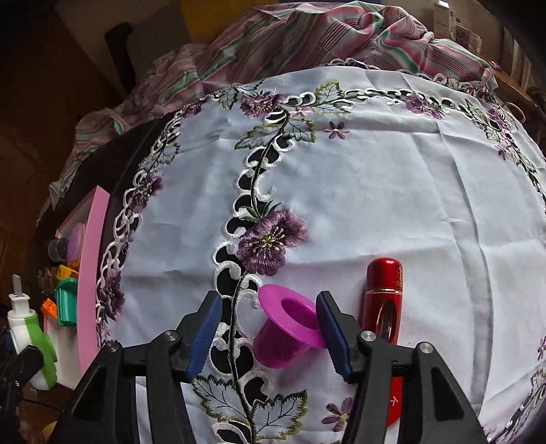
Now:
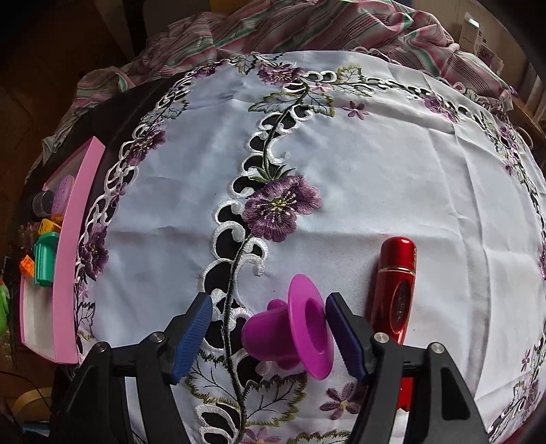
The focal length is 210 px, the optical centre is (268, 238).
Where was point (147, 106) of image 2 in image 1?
[143, 151]
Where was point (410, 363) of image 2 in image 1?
on the gripper
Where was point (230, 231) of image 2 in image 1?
[228, 270]
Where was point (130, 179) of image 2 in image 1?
[136, 226]
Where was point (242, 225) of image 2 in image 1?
[238, 264]
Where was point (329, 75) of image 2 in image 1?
[308, 97]
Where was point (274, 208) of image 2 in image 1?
[264, 245]
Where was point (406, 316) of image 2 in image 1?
[394, 335]
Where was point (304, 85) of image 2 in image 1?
[285, 113]
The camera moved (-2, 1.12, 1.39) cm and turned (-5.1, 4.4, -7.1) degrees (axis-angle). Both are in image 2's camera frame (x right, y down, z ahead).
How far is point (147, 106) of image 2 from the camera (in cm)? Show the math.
In image 1: (143, 151)
Lens distortion: too large to triangulate
Depth ≈ 25.1 cm
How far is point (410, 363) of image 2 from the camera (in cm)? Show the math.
In image 1: it moves with the camera, so can't triangulate
Depth ≈ 5.8 cm
